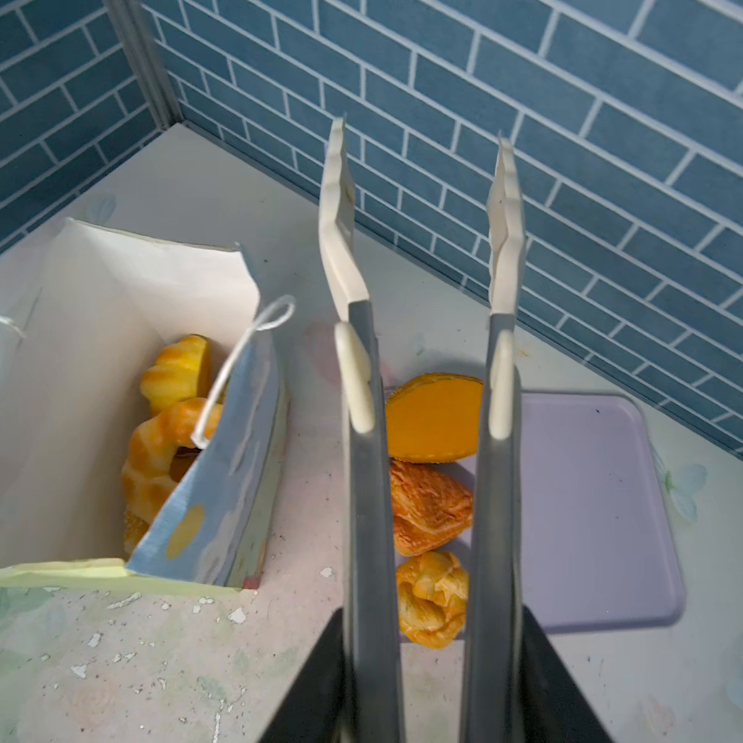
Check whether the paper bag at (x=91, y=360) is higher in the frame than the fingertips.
yes
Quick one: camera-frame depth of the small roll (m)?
0.429
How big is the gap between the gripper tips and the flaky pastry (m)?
0.356
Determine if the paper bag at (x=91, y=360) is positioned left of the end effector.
yes
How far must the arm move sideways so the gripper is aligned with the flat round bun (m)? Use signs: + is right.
0.012
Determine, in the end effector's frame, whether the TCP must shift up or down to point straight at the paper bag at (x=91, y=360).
down
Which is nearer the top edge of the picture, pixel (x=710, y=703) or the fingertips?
the fingertips
